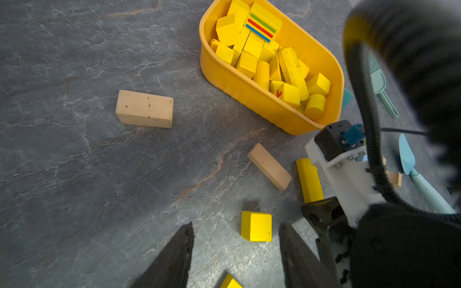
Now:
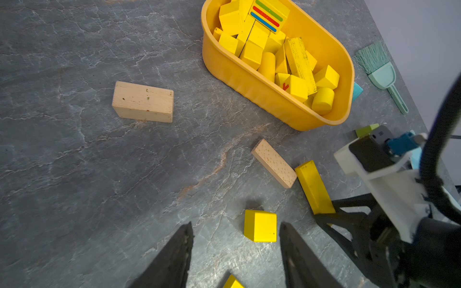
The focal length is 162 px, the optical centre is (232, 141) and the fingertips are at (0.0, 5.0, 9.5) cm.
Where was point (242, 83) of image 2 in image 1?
[237, 90]
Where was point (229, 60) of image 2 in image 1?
[225, 69]
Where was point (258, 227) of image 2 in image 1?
[254, 227]
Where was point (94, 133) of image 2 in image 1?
[97, 138]
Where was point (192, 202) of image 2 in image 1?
[190, 204]
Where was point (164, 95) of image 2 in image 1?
[164, 102]
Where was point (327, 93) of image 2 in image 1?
[318, 99]
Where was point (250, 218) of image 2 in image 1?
[246, 219]
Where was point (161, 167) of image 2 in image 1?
[161, 170]
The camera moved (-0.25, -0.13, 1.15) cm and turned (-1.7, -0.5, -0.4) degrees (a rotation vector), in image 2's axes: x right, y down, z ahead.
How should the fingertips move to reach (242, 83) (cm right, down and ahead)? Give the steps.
Same point in image 1: (237, 90)
Lens distortion: small
Without the rotation = (237, 90) rotated by (1.7, 0.5, 0.4) degrees = (239, 85)
Parallax in x = 239 - 242 = -3 px, too small to triangulate
Depth ≈ 22.5 cm
Right of the camera ≈ 1.4 cm
Down from the camera ≈ -7.6 cm
From the fingertips = (right, down, depth) - fingertips = (1.4, -7.6, 22.5) - (0.0, 5.0, 9.5) = (1.4, -12.6, 13.0) cm
Between the fingers? no
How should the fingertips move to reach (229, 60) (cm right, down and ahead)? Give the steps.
Same point in image 1: (225, 69)
Lens distortion: small
Without the rotation = (225, 69) rotated by (1.7, 0.5, 0.4) degrees = (227, 63)
Parallax in y = 63 - 60 = 3 px, too small to triangulate
Depth ≈ 19.7 cm
Right of the camera ≈ -0.4 cm
Down from the camera ≈ -9.3 cm
From the fingertips = (right, down, depth) - fingertips = (-0.4, -9.3, 19.7) - (0.0, 5.0, 9.5) = (-0.4, -14.3, 10.2) cm
Between the fingers? no
